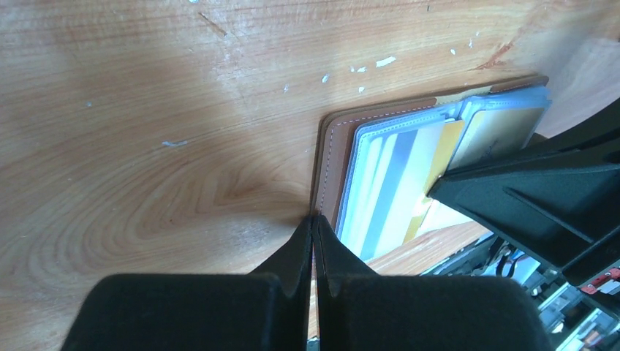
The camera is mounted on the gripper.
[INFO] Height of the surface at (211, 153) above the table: 0 mm
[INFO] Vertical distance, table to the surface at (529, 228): 52 mm
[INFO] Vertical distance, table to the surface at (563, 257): 72 mm
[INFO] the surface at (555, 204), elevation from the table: 54 mm
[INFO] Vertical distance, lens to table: 86 mm
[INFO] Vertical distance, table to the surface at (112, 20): 0 mm
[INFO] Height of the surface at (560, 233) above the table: 63 mm
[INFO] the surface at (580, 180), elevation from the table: 55 mm
